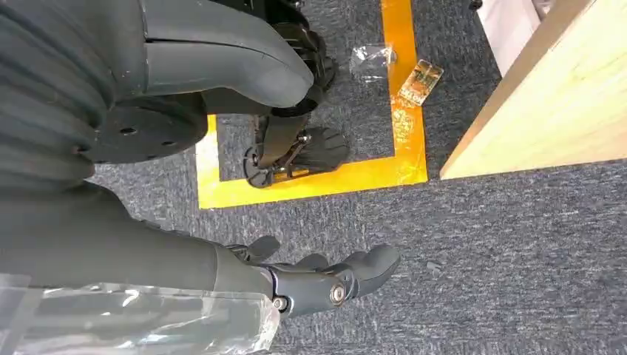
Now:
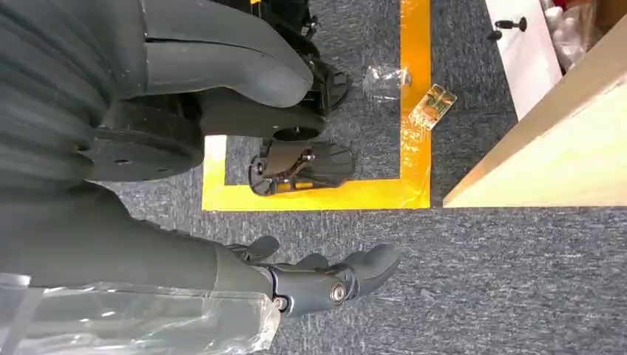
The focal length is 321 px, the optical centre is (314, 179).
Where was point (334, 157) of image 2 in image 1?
[328, 142]
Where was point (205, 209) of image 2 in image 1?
[202, 208]
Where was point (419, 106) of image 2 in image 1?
[407, 82]
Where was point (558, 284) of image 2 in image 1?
[559, 242]
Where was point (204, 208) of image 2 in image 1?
[201, 206]
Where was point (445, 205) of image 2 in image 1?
[442, 177]
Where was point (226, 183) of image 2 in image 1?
[221, 179]
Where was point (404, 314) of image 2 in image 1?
[412, 289]
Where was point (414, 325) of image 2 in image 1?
[423, 299]
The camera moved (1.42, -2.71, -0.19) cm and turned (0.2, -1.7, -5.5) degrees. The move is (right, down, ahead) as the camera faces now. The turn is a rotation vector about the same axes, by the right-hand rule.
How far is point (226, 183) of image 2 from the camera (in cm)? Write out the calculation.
Match in image 1: (221, 179)
Lens distortion: small
With the camera's turn undone = (221, 179) rotated by (-0.2, 1.7, 5.5) degrees = (232, 172)
Disparity in y = 172 - 183 = -11 px
Pixels from centre = 172 - 179 = -7 px
Depth = (focal length * move down - pixels from centre * move ahead) / disparity = (321 * (-2.71) - (-7) * (-0.19)) / (-11) = (-869.91 - 1.33) / (-11) = -871.24 / (-11) = 79.2 cm
